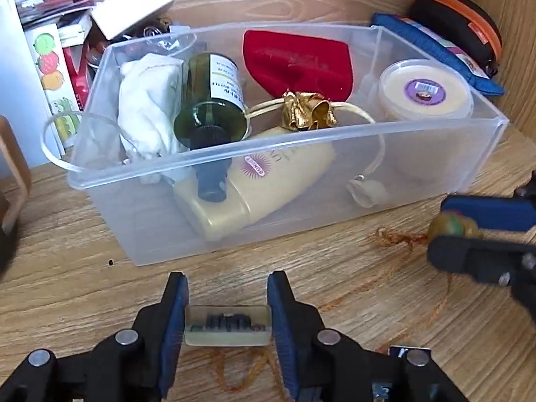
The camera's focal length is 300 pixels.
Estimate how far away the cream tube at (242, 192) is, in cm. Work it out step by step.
True span ~ 7.2 cm
Opposite edges: (184, 216), (335, 156)
Span in the image = sqrt((335 - 184)**2 + (216 - 156)**2) = 162 px
Depth = focal length * true span / span in the image = 300 * 7.2 / 162 = 13.3 cm
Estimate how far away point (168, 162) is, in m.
0.10
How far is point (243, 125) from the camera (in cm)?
16.2
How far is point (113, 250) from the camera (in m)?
0.17
